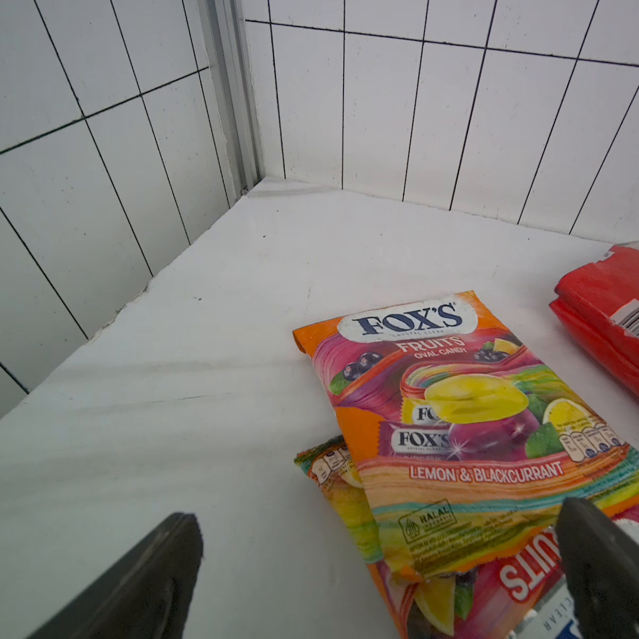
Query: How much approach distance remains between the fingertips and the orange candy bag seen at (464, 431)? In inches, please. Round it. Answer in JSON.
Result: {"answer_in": 3}
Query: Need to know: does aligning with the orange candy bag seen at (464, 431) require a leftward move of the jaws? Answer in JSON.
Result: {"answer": false}
